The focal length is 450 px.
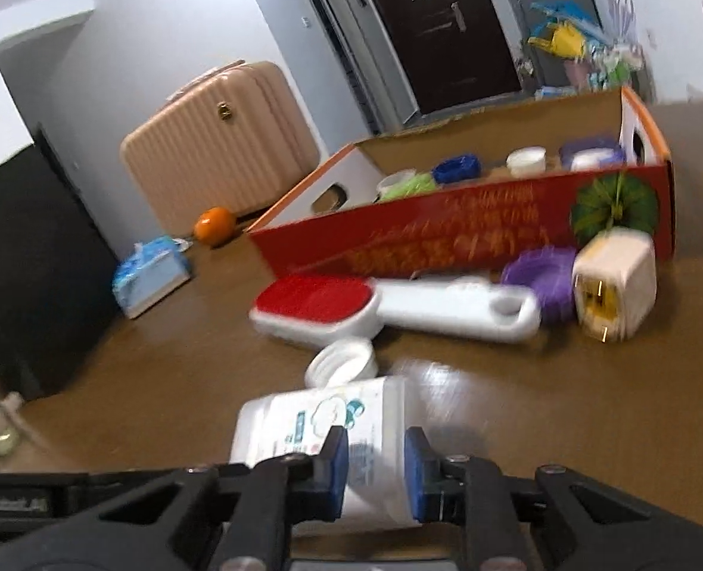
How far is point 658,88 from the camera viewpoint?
4.618ft

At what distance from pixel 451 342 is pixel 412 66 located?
16.070ft

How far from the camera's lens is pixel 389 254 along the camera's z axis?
0.33 meters

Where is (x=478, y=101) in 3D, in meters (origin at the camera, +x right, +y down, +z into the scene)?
(1.339, -2.026, 4.386)

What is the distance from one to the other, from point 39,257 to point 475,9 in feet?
15.38

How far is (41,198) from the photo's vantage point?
0.57 metres

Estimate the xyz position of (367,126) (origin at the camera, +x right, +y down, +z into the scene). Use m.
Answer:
(0.123, -1.380, 3.668)

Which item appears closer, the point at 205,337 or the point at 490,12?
the point at 205,337

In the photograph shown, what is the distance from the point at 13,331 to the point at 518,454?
0.61m

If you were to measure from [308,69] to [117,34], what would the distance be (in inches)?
65.26

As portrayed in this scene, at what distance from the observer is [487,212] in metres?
0.27

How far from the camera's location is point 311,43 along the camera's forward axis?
118.65 inches

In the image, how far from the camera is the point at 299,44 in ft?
9.34

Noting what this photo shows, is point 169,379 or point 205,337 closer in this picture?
point 169,379

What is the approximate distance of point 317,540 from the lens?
18.2 centimetres

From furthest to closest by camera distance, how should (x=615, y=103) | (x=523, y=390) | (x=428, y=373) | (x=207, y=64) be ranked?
(x=207, y=64) → (x=615, y=103) → (x=428, y=373) → (x=523, y=390)

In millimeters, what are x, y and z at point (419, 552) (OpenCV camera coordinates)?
(27, 110, 158)

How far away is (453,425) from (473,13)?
4.85m

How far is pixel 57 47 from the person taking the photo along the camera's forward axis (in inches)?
117.47

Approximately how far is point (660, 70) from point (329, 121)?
89.50 inches

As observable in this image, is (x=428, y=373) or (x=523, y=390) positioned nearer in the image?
(x=523, y=390)

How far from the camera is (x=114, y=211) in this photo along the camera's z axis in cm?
391.6

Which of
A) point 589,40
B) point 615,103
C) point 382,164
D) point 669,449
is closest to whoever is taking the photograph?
point 669,449
